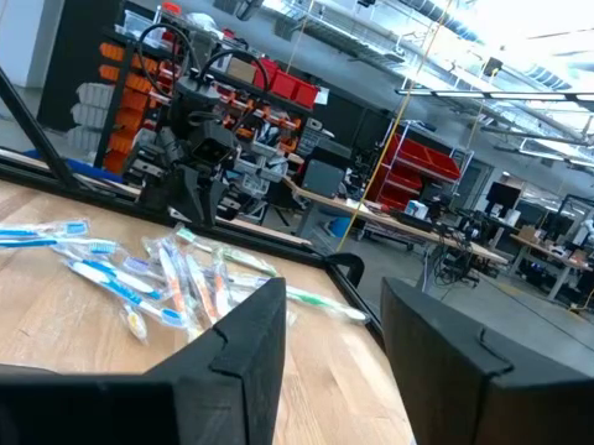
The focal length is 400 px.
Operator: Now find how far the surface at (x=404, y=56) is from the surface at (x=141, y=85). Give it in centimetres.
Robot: 379.5
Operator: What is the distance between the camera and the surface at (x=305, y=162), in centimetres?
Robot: 241.8
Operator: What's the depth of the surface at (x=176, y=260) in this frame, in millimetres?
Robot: 587
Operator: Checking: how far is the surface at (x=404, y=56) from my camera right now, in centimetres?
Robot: 508.9
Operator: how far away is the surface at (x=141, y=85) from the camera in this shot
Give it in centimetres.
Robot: 233.8
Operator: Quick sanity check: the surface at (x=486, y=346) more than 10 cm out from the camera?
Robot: No.
